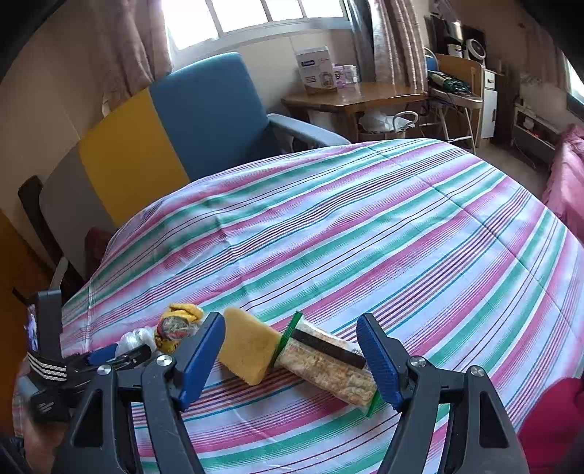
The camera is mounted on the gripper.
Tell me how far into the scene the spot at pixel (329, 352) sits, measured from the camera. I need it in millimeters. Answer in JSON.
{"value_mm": 166}
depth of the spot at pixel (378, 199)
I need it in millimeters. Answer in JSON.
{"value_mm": 309}
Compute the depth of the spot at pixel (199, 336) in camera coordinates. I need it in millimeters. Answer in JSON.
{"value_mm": 81}
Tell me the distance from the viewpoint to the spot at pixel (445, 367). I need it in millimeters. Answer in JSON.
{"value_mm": 147}
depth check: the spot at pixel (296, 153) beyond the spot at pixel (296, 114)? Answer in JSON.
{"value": false}
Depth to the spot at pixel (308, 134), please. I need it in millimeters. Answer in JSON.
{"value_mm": 557}
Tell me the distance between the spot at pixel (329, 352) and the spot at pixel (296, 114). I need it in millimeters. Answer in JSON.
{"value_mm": 1116}
